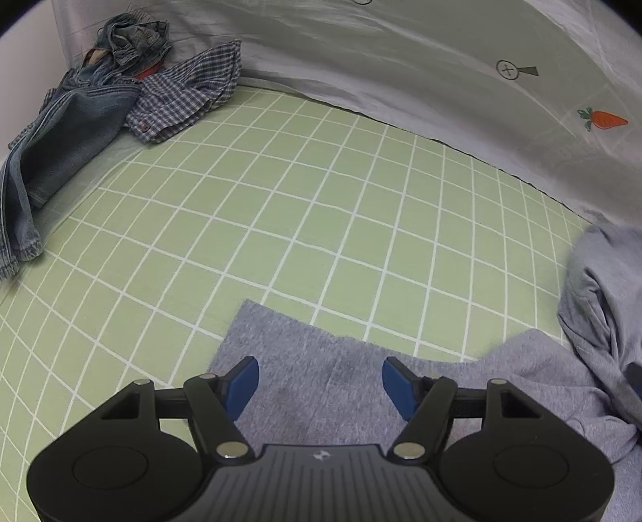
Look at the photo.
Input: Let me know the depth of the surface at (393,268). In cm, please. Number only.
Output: 23.3
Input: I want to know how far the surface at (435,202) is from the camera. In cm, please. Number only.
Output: 27.3
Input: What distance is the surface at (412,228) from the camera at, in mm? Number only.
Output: 254
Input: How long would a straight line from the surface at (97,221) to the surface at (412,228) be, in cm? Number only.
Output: 31.0
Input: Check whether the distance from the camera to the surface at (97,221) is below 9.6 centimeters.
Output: No.
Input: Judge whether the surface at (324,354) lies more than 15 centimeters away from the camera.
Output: Yes.
